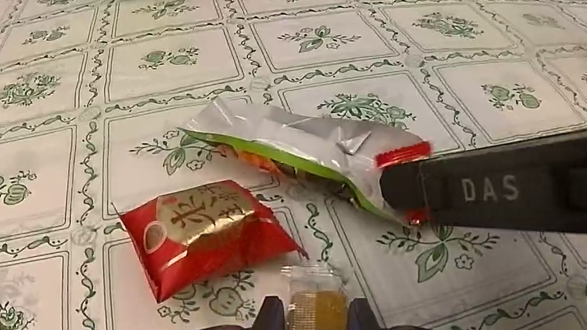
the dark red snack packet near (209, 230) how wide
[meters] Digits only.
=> 0.034
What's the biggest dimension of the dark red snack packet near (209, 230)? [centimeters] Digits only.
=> 5.2
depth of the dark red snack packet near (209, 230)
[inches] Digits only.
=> 6.4
